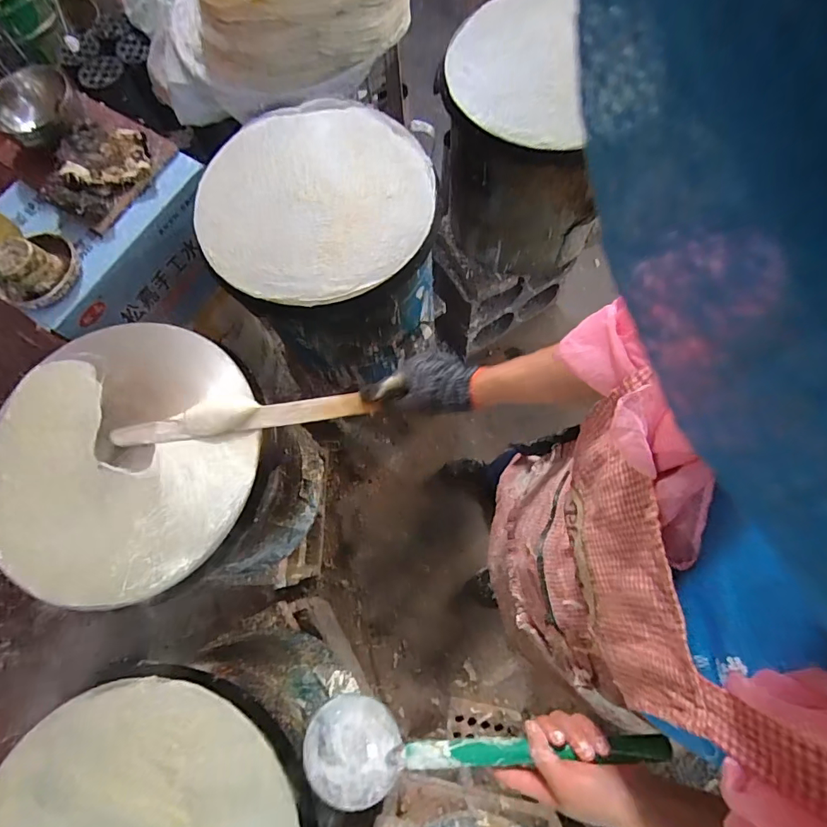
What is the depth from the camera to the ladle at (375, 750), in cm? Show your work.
Opposite edges: (303, 752), (672, 752)
True span across the view ~ 35.0 cm
Apparent span = 672 - 303 = 369 px
Focal length ~ 470 px
Depth = focal length * true span / apparent span = 470 * 35.0 / 369 = 44.6 cm
